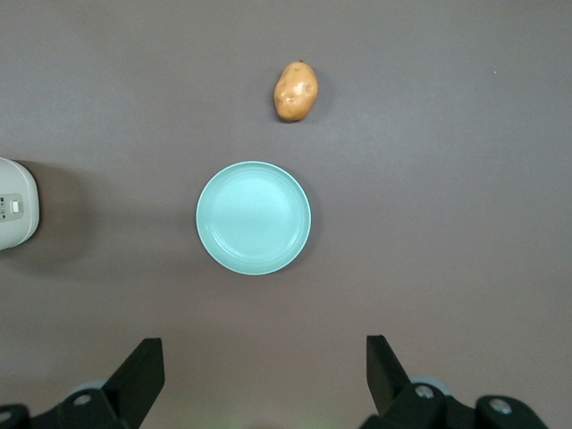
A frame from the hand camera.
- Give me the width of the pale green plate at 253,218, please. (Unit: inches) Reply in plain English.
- The pale green plate at 253,218 measures 7.8 in across.
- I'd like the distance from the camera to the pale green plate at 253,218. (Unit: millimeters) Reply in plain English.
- The z-distance from the camera to the pale green plate at 253,218 is 607 mm.
